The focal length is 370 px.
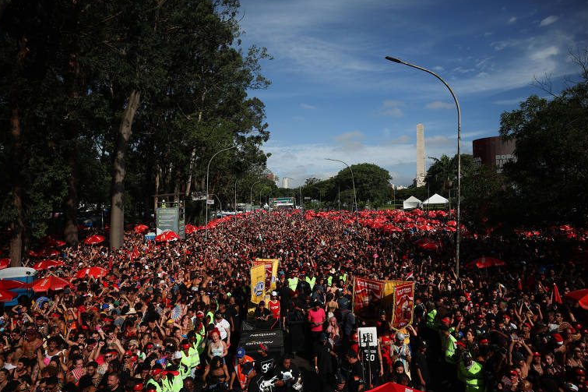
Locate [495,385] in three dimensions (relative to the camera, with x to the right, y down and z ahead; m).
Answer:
(3.42, 3.21, 6.31)

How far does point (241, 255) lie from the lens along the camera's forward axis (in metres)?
20.5

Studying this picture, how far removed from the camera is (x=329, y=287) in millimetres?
11089

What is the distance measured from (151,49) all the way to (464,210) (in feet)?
68.4

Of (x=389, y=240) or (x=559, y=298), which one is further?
(x=389, y=240)

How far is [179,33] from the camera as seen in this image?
27.4m

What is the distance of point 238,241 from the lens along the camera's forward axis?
26616 millimetres

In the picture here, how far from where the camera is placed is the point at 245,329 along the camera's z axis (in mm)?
8319

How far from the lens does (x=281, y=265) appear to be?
16822 mm

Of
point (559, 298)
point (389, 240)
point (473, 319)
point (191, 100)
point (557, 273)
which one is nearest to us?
point (473, 319)

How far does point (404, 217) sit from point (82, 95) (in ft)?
83.4

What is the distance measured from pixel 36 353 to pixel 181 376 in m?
2.62

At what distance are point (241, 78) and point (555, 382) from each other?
3384cm

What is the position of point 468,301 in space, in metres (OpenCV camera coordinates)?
(4.67, 2.84, 9.97)

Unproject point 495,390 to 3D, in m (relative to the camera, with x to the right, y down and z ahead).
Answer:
(3.27, 3.15, 6.04)

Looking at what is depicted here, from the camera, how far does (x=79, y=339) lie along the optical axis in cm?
739

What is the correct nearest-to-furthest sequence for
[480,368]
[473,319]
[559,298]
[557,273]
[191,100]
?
[480,368], [473,319], [559,298], [557,273], [191,100]

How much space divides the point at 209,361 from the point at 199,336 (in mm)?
577

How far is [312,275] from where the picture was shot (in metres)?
13.3

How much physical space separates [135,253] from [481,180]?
62.3 feet

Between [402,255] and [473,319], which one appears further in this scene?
[402,255]

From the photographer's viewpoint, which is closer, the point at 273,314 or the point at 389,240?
the point at 273,314

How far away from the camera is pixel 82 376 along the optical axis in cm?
557
